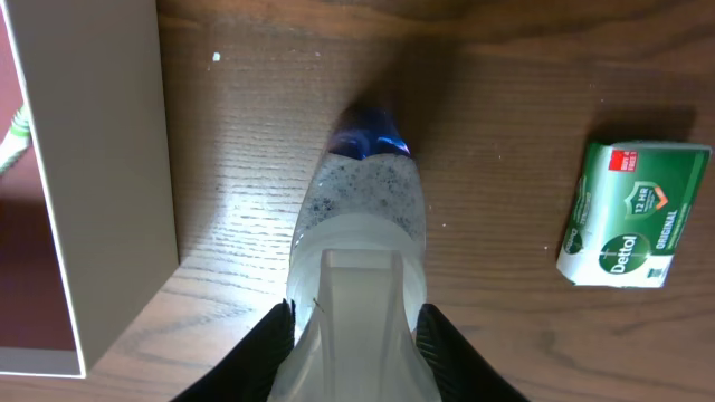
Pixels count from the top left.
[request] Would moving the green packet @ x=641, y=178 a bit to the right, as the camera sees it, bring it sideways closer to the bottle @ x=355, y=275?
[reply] no
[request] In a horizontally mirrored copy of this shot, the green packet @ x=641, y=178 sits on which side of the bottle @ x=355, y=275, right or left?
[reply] left
